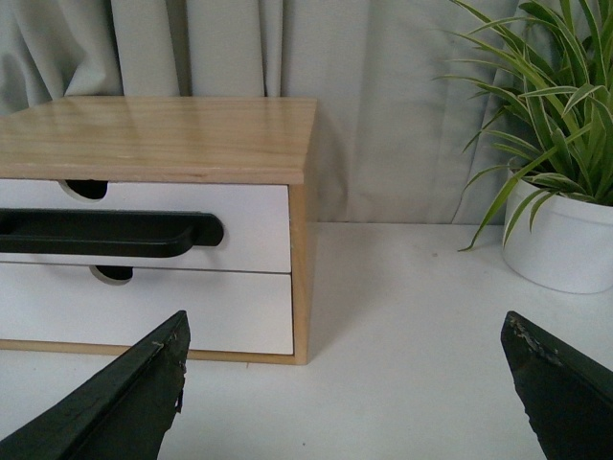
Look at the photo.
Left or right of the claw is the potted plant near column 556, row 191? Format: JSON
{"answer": "right"}
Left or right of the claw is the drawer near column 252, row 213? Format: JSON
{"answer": "left"}
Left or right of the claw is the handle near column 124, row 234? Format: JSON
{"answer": "left"}
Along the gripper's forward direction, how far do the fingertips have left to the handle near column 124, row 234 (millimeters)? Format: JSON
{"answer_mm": 181}
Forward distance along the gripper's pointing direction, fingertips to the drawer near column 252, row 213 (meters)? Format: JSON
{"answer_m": 0.186}
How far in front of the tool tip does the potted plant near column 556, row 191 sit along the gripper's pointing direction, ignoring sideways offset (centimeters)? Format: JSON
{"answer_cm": 32.2}
